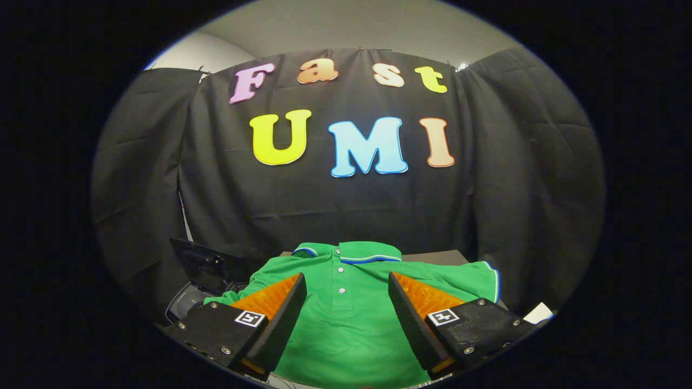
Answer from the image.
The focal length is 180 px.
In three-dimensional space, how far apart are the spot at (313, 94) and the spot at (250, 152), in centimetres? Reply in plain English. Measured in 3D, the distance from the spot at (313, 94) to the spot at (250, 152) is 47.2 cm.
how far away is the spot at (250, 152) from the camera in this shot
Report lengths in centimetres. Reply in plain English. The spot at (250, 152) sits 76.3 cm from the camera.
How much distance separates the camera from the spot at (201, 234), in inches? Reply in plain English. Measured from the camera, the spot at (201, 234) is 28.0 in away.
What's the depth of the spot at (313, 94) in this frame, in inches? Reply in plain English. Along the camera's viewing axis, the spot at (313, 94) is 29.5 in out.
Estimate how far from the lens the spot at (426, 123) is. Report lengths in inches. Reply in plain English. Measured from the camera, the spot at (426, 123) is 28.4 in away.
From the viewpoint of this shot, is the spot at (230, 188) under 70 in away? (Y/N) Y
